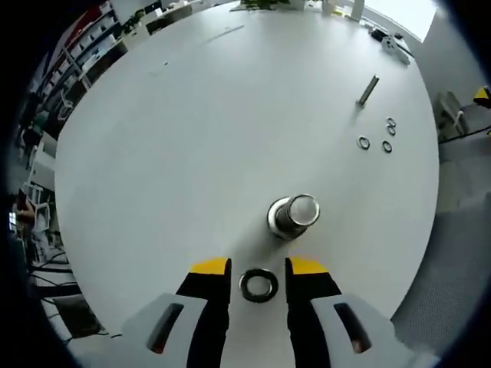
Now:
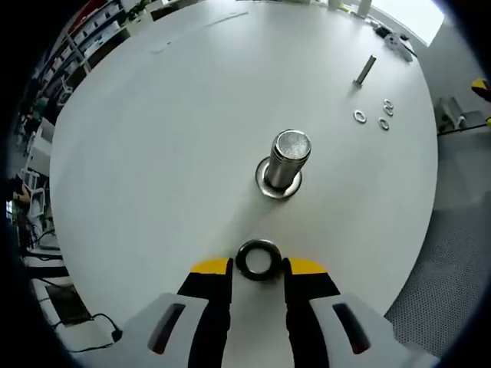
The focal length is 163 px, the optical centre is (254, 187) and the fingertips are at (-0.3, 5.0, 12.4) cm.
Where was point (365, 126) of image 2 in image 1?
[369, 151]
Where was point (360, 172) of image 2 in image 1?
[364, 199]
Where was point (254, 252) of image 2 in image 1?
[255, 279]
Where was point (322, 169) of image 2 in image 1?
[329, 194]
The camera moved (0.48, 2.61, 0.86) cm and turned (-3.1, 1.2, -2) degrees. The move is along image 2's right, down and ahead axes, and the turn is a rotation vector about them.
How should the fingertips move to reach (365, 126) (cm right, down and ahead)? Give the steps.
Match in image 1: (369, 151)
Lens distortion: too large to triangulate
Estimated depth ≈ 15.7 cm
Right of the camera ≈ 13.7 cm
Down from the camera ≈ -7.7 cm
From the fingertips = (right, down, depth) - fingertips = (13.7, -7.7, 15.7) - (-0.3, 5.0, 12.4) = (14.0, -12.7, 3.3) cm
Between the fingers? no
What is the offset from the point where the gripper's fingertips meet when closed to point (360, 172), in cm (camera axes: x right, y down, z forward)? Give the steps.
Match in image 1: (364, 199)
Lens distortion: too large to triangulate
Estimated depth ≈ 14.4 cm
Right of the camera ≈ 11.1 cm
Down from the camera ≈ -1.7 cm
From the fingertips = (right, down, depth) - fingertips = (11.1, -1.7, 14.4) - (-0.3, 5.0, 12.4) = (11.4, -6.7, 2.0) cm
Between the fingers? no
